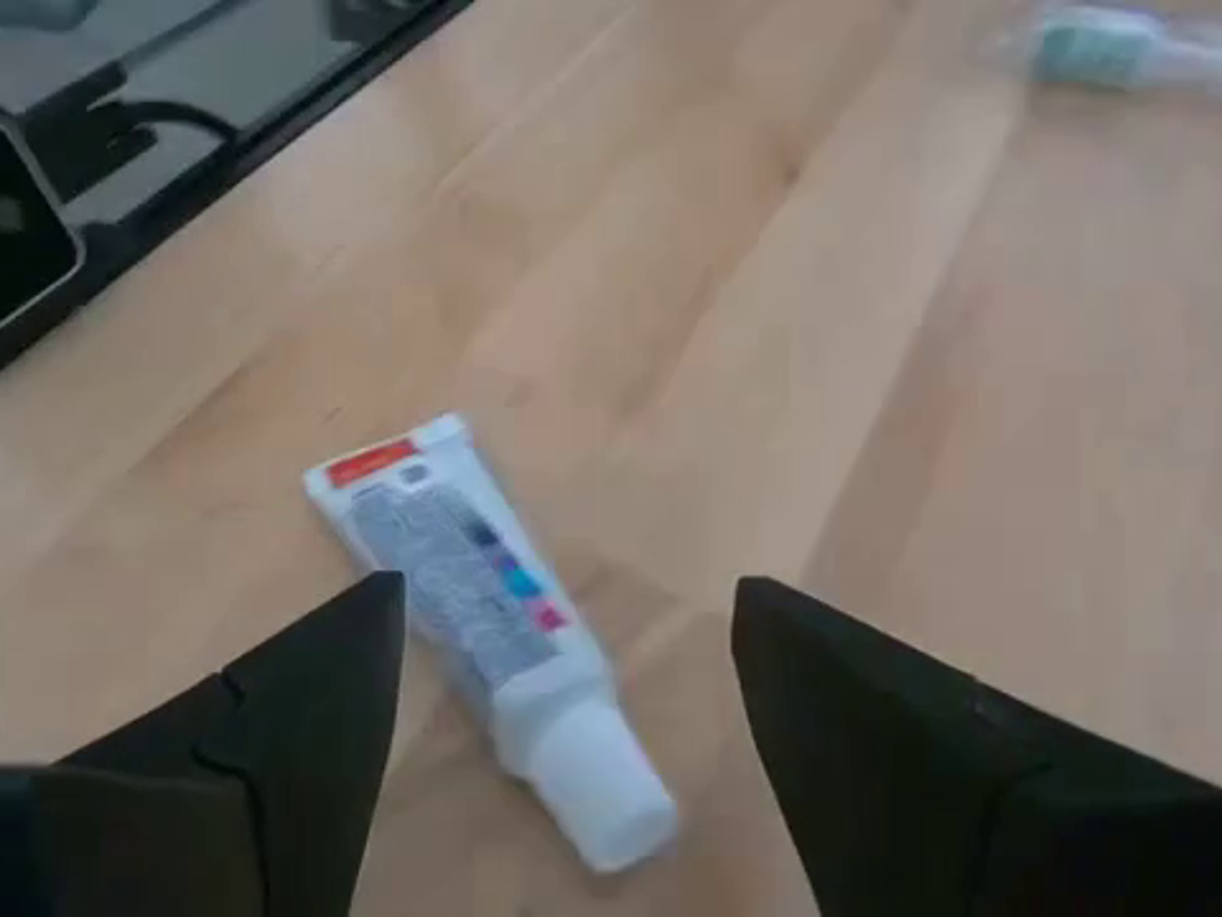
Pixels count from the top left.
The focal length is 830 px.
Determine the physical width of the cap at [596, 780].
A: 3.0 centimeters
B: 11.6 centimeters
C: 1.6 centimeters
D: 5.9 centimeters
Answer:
C: 1.6 centimeters
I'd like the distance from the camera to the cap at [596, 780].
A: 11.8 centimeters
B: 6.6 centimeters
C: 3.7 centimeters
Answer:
A: 11.8 centimeters
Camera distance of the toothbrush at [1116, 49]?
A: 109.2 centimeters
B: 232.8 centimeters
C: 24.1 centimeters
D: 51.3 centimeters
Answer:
C: 24.1 centimeters
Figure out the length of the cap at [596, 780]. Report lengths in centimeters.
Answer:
2.3 centimeters
